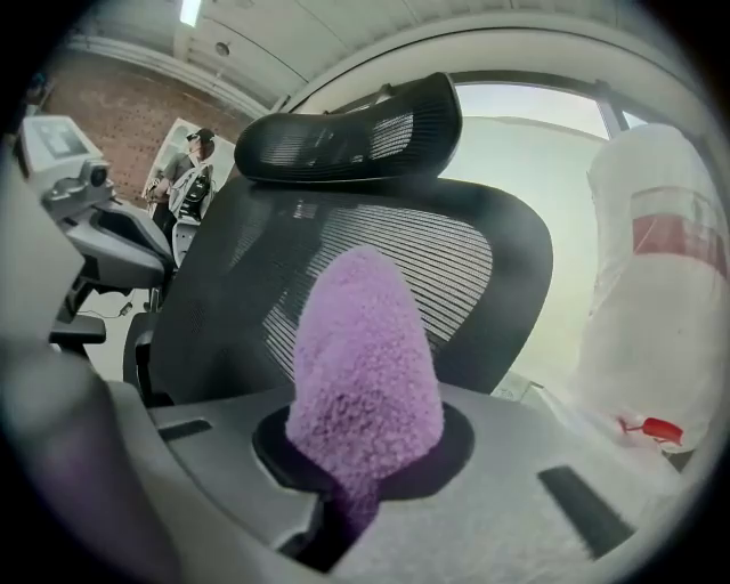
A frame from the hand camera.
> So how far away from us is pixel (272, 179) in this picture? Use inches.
9.0 inches
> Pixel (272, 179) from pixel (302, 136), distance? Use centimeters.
9.8 centimeters
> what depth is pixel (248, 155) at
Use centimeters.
22.5 centimeters
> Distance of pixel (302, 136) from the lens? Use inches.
9.1 inches
